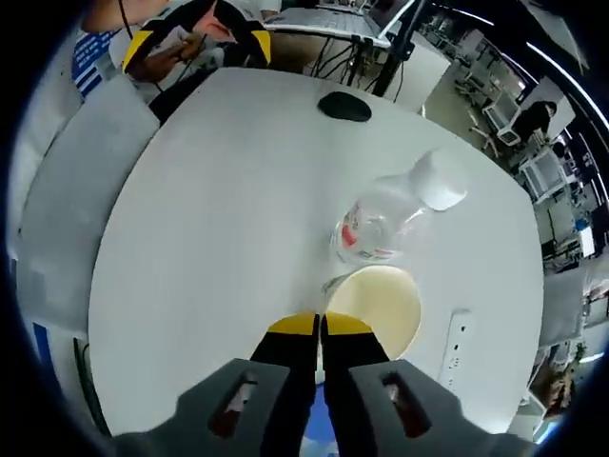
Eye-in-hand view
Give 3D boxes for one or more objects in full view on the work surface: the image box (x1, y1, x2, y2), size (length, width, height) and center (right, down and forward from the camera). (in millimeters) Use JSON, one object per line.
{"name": "clear plastic bottle", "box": [332, 149, 466, 265], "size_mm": [43, 41, 175], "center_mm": [51, 4, 159]}

